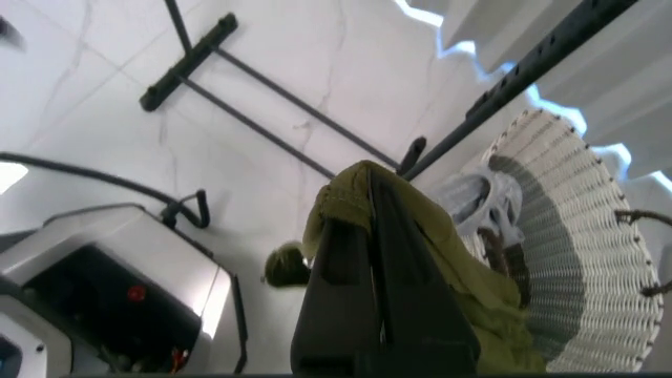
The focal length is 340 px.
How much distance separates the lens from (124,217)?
630mm

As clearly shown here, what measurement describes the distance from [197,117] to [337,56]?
48.6 centimetres

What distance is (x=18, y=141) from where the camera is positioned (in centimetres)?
86.2

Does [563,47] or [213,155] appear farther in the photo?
[213,155]

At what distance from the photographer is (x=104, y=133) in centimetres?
91.3

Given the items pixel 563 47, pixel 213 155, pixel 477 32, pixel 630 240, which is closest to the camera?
pixel 563 47

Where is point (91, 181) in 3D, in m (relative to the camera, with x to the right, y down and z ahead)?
(-0.623, -0.018, 0.869)

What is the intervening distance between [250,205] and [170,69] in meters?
0.456

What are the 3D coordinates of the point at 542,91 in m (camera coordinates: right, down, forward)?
(0.723, -0.332, 1.156)

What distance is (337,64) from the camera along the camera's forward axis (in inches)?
43.61

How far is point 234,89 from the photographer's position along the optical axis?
3.353 feet

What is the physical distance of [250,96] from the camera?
3.362ft

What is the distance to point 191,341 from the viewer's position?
1.991ft

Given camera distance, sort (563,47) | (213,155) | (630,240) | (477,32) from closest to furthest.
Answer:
(563,47)
(630,240)
(213,155)
(477,32)

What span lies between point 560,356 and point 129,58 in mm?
1297

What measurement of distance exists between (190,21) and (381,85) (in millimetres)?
639

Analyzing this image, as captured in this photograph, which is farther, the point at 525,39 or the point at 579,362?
the point at 525,39

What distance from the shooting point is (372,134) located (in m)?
1.055

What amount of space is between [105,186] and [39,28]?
52.9 centimetres

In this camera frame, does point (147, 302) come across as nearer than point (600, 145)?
Yes

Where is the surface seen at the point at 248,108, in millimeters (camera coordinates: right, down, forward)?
(-252, -238, 1012)

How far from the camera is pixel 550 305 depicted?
0.736 meters

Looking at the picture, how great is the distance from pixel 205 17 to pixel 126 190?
0.601 meters
